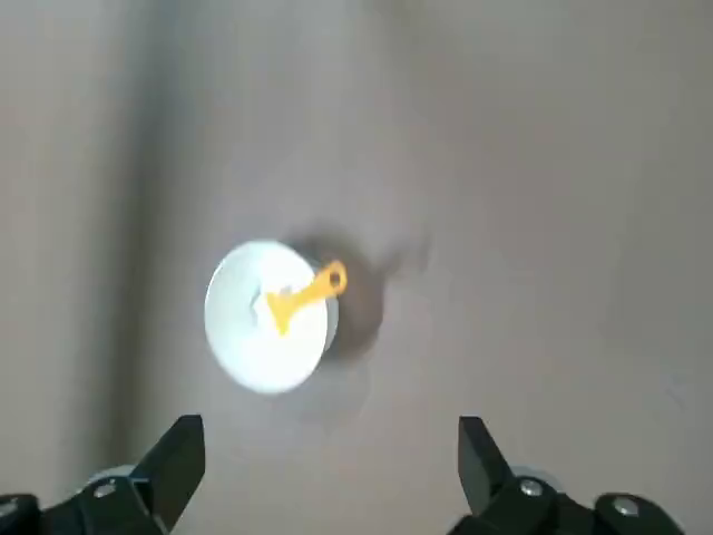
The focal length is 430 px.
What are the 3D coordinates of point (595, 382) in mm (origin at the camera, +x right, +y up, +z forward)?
(161, -77, 290)

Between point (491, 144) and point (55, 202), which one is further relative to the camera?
point (55, 202)

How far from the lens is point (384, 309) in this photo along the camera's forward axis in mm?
348

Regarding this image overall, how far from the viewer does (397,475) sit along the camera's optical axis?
34.9 cm

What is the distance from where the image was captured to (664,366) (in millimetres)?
274

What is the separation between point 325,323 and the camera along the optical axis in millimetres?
330

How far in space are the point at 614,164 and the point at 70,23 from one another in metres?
0.572

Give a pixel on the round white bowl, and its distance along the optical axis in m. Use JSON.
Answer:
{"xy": [240, 341], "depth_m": 0.381}

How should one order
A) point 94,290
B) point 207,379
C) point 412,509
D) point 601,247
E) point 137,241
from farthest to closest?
point 94,290, point 137,241, point 207,379, point 412,509, point 601,247

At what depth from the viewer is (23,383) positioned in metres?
0.540

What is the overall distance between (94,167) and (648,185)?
52.5cm

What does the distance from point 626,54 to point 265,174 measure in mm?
285

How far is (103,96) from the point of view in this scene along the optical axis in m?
0.468

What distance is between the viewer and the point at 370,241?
1.150ft

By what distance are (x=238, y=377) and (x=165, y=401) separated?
13.7 centimetres

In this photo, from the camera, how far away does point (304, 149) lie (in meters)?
0.372

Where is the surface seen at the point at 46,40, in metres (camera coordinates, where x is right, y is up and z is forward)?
(-0.365, 0.268, 0.502)

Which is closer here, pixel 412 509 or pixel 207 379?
pixel 412 509
